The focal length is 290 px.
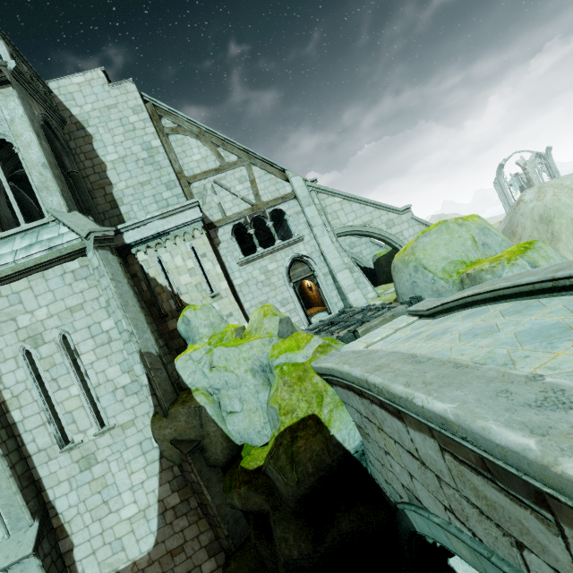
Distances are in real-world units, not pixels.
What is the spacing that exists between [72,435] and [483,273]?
38.6ft

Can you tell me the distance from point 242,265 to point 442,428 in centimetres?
1168

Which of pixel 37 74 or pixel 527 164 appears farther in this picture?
pixel 527 164

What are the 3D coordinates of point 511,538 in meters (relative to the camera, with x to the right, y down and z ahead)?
(1.81, 2.03, 2.31)

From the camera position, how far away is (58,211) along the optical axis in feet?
28.9

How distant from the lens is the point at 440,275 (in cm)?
841

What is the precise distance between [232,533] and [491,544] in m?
7.57

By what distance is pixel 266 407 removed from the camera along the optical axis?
7.23 metres

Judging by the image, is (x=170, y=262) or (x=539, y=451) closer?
(x=539, y=451)

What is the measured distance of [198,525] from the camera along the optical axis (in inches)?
316

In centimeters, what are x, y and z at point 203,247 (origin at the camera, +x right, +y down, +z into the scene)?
(-352, -165, 1217)

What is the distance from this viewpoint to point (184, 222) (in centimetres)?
1186

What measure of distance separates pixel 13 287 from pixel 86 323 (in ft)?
7.02

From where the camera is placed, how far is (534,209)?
32750 mm

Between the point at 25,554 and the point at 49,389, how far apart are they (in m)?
3.65

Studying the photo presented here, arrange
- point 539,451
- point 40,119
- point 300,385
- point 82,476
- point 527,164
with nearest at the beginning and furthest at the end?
1. point 539,451
2. point 300,385
3. point 82,476
4. point 40,119
5. point 527,164

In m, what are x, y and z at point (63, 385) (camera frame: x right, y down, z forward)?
(-6.24, 2.76, 8.00)

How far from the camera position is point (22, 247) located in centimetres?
825

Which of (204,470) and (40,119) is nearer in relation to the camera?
(204,470)

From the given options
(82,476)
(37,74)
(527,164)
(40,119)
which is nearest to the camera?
(82,476)

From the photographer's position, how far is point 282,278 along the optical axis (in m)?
13.6

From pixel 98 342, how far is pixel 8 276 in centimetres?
294

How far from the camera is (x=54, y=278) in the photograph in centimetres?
819
